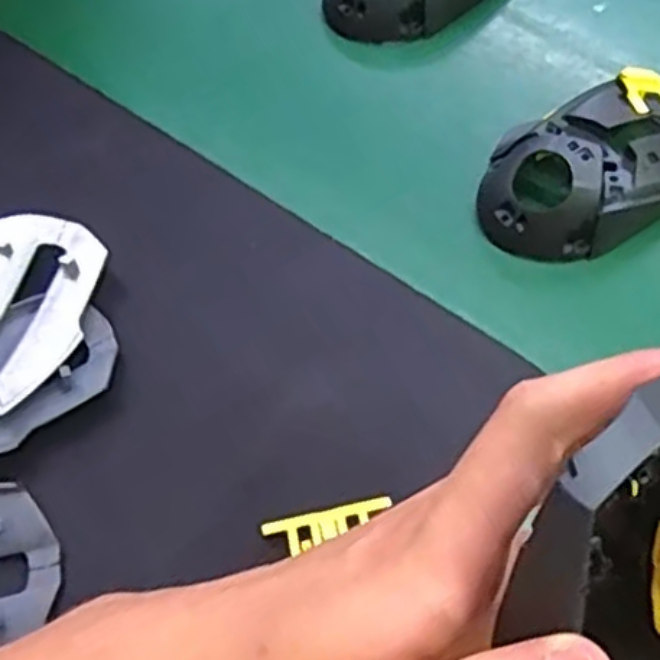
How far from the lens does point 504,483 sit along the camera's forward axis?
0.198 meters

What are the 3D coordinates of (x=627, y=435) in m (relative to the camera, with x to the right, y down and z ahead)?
(0.058, 0.021, 0.170)

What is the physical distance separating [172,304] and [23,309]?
0.056 meters

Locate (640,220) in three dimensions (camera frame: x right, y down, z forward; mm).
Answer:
(136, -48, 374)

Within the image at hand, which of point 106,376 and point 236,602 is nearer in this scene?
point 236,602

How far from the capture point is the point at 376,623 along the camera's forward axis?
19.9cm

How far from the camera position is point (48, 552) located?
326mm

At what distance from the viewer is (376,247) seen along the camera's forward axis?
415mm

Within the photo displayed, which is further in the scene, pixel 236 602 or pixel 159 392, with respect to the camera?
pixel 159 392

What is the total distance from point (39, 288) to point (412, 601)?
8.99 inches

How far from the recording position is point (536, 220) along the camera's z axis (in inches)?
14.53

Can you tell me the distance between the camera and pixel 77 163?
412mm

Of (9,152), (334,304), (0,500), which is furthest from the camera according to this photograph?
(9,152)

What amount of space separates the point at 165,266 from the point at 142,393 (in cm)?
5.4

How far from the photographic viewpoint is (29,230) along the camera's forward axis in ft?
1.219

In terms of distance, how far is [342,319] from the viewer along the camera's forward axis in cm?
36.2

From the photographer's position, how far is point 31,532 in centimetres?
32.7

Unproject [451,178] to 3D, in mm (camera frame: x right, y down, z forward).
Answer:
(58, -73, 419)

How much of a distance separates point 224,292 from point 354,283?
2.07 inches

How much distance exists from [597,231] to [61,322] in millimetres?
219

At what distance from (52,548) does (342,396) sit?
0.113 metres

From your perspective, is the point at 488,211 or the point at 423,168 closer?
the point at 488,211

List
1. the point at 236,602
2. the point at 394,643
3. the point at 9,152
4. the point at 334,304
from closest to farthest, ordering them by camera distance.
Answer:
the point at 394,643 → the point at 236,602 → the point at 334,304 → the point at 9,152
